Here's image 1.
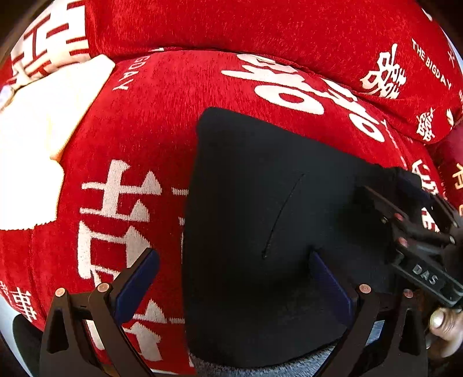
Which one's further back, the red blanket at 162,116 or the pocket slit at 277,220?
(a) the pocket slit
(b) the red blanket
b
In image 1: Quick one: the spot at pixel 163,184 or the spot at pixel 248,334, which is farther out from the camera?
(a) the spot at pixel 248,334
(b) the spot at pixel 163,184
b
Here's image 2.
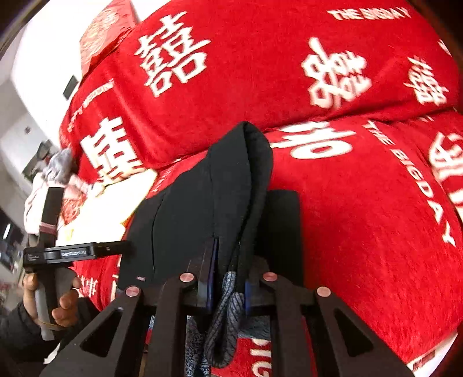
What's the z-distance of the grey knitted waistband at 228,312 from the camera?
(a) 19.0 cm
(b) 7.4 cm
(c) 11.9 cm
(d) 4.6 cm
b
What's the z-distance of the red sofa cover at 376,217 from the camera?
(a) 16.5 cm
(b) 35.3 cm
a
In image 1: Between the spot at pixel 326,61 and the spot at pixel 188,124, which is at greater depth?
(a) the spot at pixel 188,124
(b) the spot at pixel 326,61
b
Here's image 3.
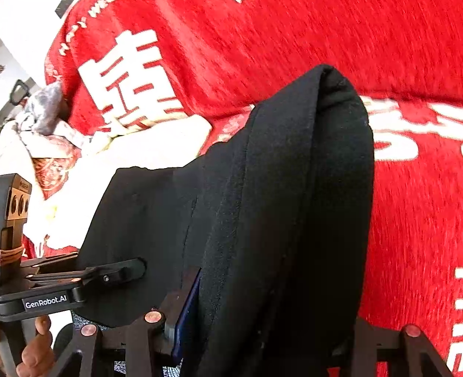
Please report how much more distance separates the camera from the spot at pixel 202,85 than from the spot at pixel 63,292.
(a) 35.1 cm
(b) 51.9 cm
a
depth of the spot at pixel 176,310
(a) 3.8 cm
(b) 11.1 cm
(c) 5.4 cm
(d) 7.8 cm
d
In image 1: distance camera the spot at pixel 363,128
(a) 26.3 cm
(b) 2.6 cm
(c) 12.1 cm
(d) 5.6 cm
a
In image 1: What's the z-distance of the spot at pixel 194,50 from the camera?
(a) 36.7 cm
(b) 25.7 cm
b
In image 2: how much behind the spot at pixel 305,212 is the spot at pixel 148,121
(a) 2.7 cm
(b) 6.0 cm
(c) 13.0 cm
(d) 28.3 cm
d
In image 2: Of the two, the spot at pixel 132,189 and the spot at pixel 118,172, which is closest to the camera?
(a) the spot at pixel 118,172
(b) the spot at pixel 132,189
b
